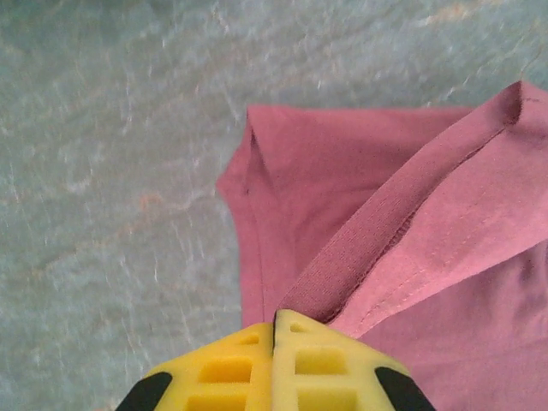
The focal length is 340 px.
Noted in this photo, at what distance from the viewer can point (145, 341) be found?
0.791 feet

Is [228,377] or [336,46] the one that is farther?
[336,46]

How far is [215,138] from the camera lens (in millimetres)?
237

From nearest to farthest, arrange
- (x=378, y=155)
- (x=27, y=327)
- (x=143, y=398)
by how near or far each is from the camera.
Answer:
1. (x=143, y=398)
2. (x=378, y=155)
3. (x=27, y=327)

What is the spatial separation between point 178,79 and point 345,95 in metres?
0.12

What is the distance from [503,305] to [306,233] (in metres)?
0.12

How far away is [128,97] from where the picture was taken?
0.25 m

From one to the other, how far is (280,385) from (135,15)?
0.915 ft

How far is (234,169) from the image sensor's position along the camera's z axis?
233 mm

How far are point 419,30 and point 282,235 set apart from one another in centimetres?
16.1

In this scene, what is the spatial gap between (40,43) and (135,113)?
10.3 cm

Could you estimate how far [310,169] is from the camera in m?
0.22

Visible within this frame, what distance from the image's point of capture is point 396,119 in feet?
0.70

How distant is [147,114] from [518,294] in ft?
0.89

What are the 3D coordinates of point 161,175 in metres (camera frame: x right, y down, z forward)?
(-0.078, -0.022, 0.243)

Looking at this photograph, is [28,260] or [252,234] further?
[28,260]

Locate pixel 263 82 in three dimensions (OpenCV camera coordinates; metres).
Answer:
(-0.005, -0.085, 0.232)

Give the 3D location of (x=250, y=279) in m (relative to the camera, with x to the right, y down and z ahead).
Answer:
(-0.013, 0.050, 0.228)

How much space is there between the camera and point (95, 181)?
0.826 ft

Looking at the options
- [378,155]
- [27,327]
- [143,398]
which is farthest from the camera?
[27,327]

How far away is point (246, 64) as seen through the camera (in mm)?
235

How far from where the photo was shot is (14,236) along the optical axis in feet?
0.86

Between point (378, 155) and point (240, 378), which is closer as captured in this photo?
point (240, 378)
